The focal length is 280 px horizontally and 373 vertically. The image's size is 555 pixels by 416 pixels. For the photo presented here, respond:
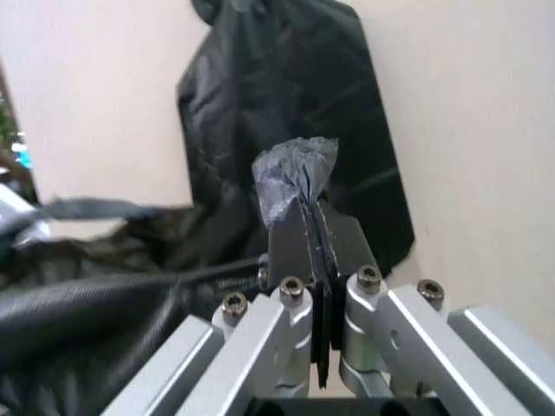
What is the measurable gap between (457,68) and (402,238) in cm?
17.8

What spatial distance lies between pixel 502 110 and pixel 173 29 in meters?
0.496

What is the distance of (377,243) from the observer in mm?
380

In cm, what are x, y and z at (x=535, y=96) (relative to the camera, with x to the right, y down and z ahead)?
(31.6, -10.2, 33.8)

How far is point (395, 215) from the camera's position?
0.369m

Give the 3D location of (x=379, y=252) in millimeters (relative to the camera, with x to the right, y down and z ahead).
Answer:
(142, 43, 380)

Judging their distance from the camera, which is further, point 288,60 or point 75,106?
point 75,106

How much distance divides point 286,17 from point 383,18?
13.0cm

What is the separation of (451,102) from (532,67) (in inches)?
3.39

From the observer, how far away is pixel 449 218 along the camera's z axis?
1.262 feet

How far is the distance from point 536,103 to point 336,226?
1.247ft

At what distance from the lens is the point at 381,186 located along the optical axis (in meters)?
0.373

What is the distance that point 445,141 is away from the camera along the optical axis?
0.375 m

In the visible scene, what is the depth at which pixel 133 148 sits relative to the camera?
21.33 inches

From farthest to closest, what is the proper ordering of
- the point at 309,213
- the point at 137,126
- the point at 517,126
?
the point at 137,126 → the point at 517,126 → the point at 309,213

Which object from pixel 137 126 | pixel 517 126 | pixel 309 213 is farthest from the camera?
pixel 137 126

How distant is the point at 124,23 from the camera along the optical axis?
1.652 feet

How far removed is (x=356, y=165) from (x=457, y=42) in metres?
0.168

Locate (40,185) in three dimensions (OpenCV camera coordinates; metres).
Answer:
(-0.517, -0.041, 0.621)

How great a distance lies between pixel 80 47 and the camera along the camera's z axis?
1.755 ft

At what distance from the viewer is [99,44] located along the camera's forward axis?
524 millimetres

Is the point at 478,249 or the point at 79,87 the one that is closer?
the point at 478,249

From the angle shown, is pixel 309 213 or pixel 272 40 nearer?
pixel 309 213
